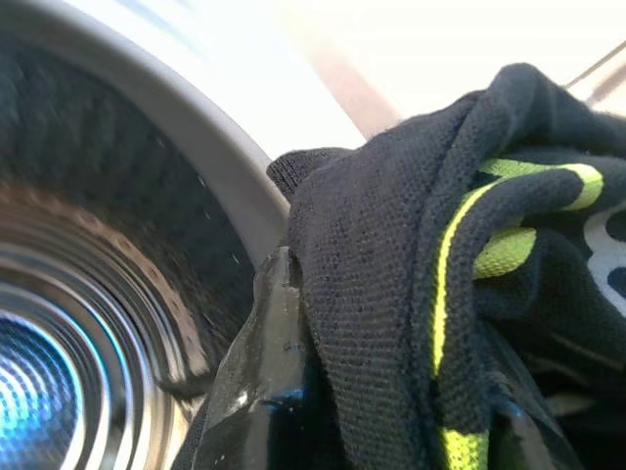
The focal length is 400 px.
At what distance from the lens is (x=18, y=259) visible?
0.549 metres

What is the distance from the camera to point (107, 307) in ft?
1.830

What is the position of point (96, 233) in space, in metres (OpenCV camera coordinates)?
(-0.289, -0.001, 0.522)

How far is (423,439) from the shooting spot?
0.053 metres

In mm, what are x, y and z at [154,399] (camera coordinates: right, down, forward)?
(-227, 231, 554)

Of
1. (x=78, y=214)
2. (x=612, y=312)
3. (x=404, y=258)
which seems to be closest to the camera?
(x=404, y=258)

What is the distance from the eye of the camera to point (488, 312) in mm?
71

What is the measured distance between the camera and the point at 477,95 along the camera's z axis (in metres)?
0.064

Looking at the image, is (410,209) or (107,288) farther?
(107,288)

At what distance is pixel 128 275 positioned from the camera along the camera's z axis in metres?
0.535

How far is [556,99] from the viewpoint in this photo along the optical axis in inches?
2.95

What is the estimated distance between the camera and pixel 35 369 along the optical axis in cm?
56.8

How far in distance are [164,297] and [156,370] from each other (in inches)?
4.44

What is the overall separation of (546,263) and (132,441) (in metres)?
0.629

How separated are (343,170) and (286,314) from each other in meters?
0.027

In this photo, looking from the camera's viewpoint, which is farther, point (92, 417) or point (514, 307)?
point (92, 417)

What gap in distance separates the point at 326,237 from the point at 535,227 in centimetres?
4.0

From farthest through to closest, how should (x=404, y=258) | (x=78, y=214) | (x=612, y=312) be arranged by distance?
(x=78, y=214) > (x=612, y=312) > (x=404, y=258)

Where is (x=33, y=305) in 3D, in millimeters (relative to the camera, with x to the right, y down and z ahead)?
(-406, 102, 569)

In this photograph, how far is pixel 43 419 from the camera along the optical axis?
560 millimetres

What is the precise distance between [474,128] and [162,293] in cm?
52.3

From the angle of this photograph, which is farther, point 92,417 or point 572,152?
point 92,417
